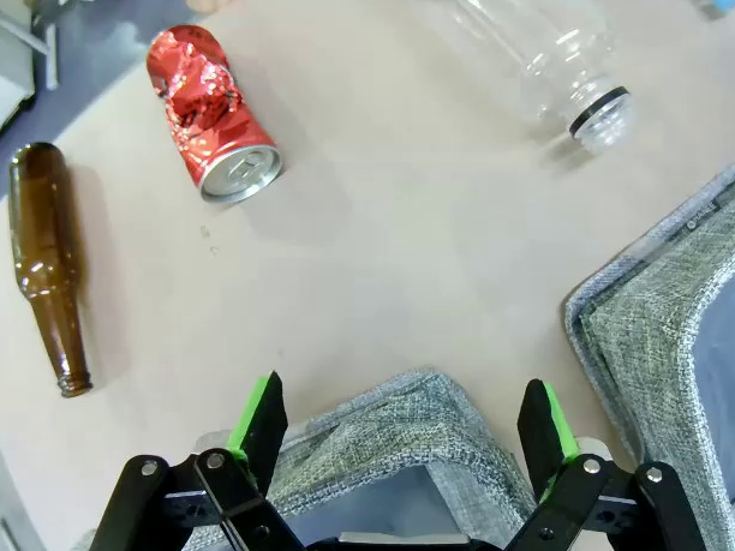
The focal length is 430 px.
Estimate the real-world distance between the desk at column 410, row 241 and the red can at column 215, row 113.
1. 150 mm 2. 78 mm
1.

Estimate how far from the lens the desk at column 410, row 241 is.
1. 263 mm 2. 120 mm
1.

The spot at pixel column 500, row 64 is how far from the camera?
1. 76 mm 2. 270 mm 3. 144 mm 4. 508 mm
2.

